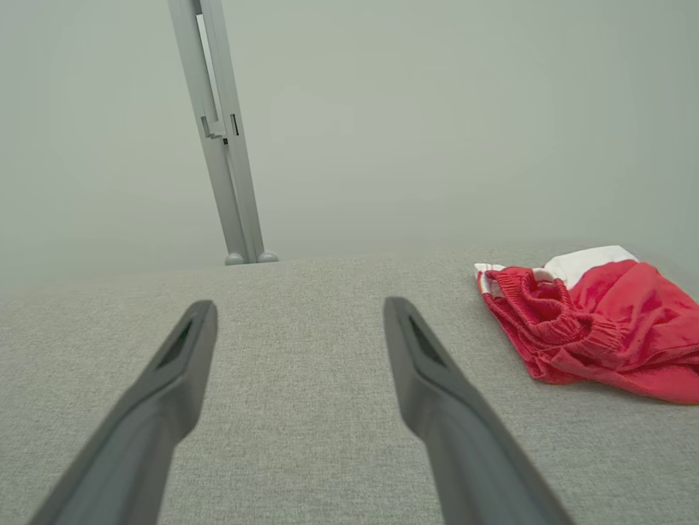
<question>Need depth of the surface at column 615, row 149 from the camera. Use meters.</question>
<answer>About 0.745 m.</answer>
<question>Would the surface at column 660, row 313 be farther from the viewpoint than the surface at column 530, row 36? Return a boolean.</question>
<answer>False</answer>
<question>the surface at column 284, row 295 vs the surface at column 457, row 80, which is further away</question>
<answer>Looks like the surface at column 457, row 80.</answer>
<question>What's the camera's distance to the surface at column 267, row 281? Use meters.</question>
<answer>Approximately 0.461 m.</answer>
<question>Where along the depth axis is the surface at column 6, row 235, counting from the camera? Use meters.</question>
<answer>Somewhere near 0.768 m.</answer>
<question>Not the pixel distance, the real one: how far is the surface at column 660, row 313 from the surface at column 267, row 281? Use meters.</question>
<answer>0.333 m</answer>
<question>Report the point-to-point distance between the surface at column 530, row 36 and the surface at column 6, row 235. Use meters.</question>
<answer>It's about 0.998 m.</answer>
